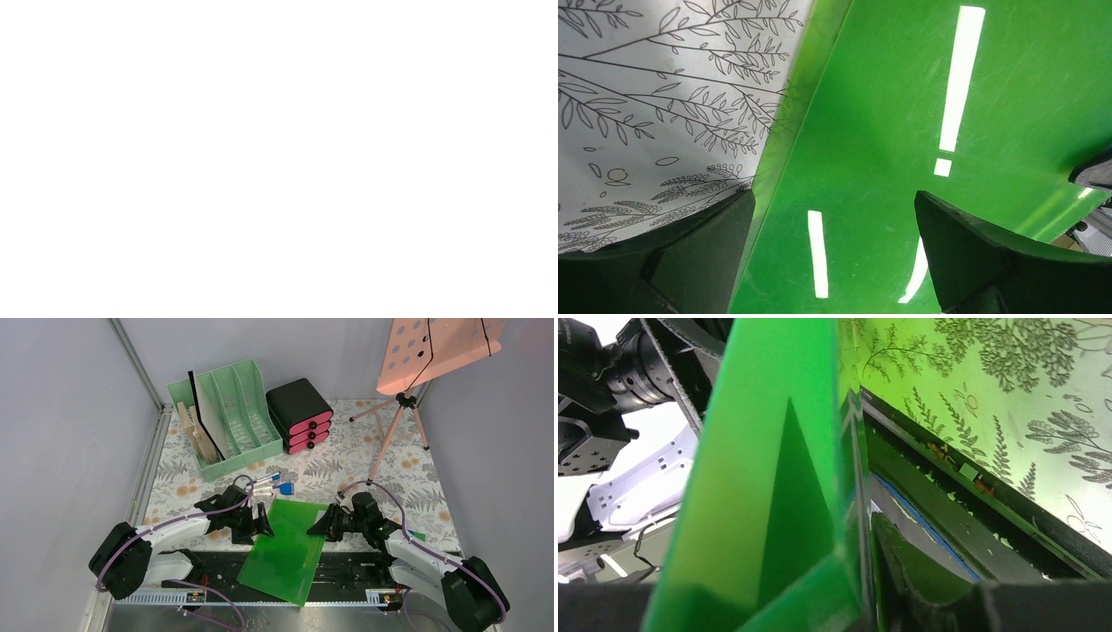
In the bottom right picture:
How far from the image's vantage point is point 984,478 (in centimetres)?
22.9

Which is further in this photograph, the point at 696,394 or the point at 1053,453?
the point at 696,394

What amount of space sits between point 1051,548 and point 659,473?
458mm

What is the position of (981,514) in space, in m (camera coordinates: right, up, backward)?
(0.093, -0.025, -0.224)

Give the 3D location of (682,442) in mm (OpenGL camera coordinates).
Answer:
(-199, 43, -482)

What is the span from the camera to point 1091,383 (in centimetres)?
11.3

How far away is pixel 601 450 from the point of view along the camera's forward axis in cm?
33.1

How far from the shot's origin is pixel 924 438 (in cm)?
28.7

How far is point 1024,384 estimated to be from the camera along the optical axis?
141 millimetres

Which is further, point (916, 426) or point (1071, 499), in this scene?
point (916, 426)

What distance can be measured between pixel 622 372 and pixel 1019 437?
0.941 ft

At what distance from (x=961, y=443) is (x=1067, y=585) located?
18.1 centimetres

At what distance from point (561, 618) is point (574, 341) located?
0.959ft

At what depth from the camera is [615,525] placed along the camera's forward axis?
1.688ft

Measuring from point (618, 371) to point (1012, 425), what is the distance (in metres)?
0.29

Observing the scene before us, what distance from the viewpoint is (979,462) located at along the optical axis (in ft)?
0.64

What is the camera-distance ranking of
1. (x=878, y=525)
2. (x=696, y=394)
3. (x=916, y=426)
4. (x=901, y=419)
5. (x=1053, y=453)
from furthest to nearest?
1. (x=901, y=419)
2. (x=916, y=426)
3. (x=696, y=394)
4. (x=1053, y=453)
5. (x=878, y=525)

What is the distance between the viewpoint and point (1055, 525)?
0.606ft

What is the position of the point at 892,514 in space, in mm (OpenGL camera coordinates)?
(61, -42, -378)

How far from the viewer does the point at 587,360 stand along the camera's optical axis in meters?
0.27

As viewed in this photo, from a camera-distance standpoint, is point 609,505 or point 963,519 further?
point 609,505

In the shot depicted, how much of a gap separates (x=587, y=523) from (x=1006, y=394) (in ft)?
1.78

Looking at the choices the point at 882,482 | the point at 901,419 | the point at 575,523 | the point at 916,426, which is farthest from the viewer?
the point at 575,523
